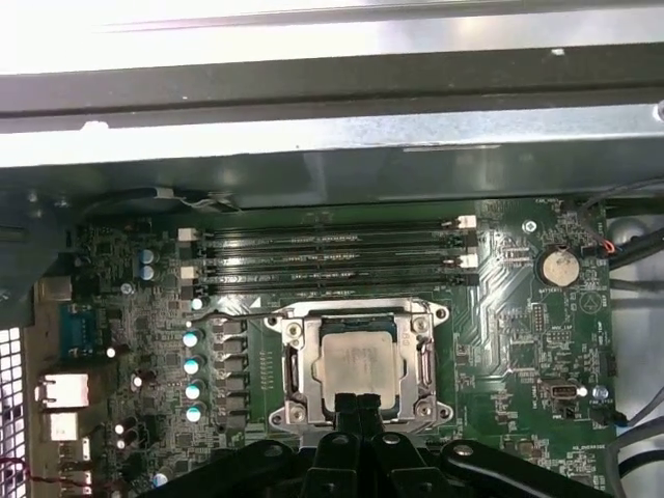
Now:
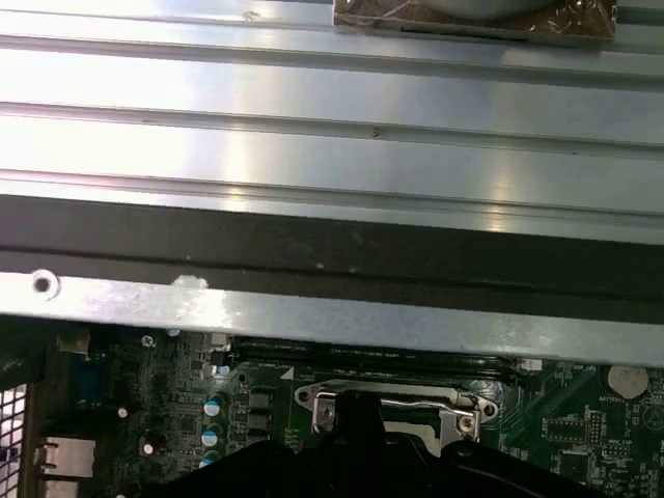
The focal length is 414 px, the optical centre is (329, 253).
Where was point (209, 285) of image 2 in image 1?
[109, 126]
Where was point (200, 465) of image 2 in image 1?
[187, 392]
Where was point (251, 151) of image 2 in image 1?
hidden
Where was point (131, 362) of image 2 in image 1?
[114, 310]
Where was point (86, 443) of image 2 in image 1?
[80, 376]
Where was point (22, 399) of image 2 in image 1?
[17, 341]
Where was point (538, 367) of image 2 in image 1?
[475, 264]
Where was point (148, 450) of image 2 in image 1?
[138, 383]
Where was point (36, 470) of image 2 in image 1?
[39, 405]
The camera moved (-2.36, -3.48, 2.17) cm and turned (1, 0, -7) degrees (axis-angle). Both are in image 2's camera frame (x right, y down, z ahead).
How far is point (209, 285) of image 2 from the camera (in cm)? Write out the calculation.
In image 1: (109, 126)
Lens distortion: small
Without the rotation = (109, 126) rotated by (-1, 0, 7) degrees = (127, 108)
Shift in y = 108 - 285 = -177 px
Pixels from centre = 108 - 253 = -145 px
Depth = (focal length * move down - pixels from centre * move ahead) / shift = (414 * (-3.48) - (-145) * 2.17) / (-177) = (-1440.72 - (-314.65)) / (-177) = -1126.07 / (-177) = 6.4 cm
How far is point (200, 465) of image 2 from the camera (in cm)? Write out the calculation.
In image 1: (187, 392)
Lens distortion: small
Without the rotation = (187, 392) rotated by (-1, 0, 7) degrees = (170, 382)
Shift in y = 382 - 465 = -83 px
Pixels from centre = 382 - 253 = 129 px
Depth = (focal length * move down - pixels from centre * move ahead) / shift = (414 * (-3.48) - 129 * 2.17) / (-83) = (-1440.72 - 279.93) / (-83) = -1720.65 / (-83) = 20.7 cm
